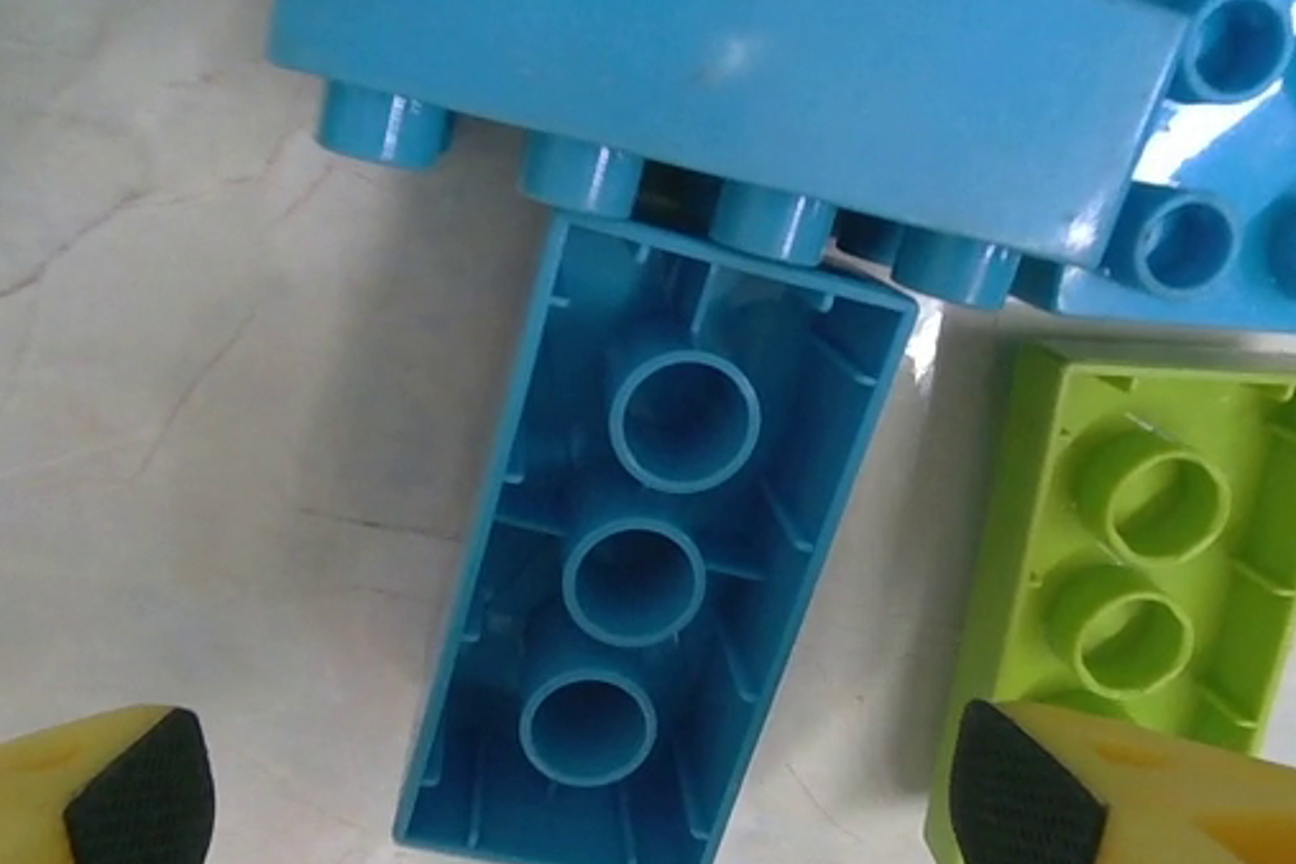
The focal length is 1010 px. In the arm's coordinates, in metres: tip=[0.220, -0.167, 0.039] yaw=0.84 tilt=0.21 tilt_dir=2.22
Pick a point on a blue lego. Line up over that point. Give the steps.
Blue lego: at (699, 389)
Spot straight below the gripper: (579, 729)
Gap right in the image ≈ 0.012 m
Gap up in the image ≈ 0.032 m
Image right, in the arm's axes = (cos(yaw), sin(yaw)) = (cos(0.84), sin(0.84)) = (0.667, 0.745)
Image up, in the arm's axes = (-sin(yaw), cos(yaw)) = (-0.745, 0.667)
Move = gap right × image right + gap up × image up = 0.012 × (0.667, 0.745) + 0.032 × (-0.745, 0.667) = (-0.016, 0.030) m
New position = tip + move = (0.220, -0.167) + (-0.016, 0.030) = (0.204, -0.137) m
Distance to move = √((-0.016)² + 0.030²) = 0.034 m
Already lined up (within 0.02 m)? 0.034 ≥ 0.02, so no
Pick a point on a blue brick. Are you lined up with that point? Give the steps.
Blue brick: at (624, 6)
Spot straight below the gripper: (579, 729)
Gap right in the image ≈ 0.003 m
Gap up in the image ≈ 0.064 m
Image right, in the arm's axes = (cos(yaw), sin(yaw)) = (cos(0.84), sin(0.84)) = (0.667, 0.745)
Image up, in the arm's axes = (-sin(yaw), cos(yaw)) = (-0.745, 0.667)
Move = gap right × image right + gap up × image up = 0.003 × (0.667, 0.745) + 0.064 × (-0.745, 0.667) = (-0.046, 0.045) m
New position = tip + move = (0.220, -0.167) + (-0.046, 0.045) = (0.174, -0.122) m
Distance to move = √((-0.046)² + 0.045²) = 0.064 m
Lined up (within 0.02 m)? 0.064 ≥ 0.02, so no
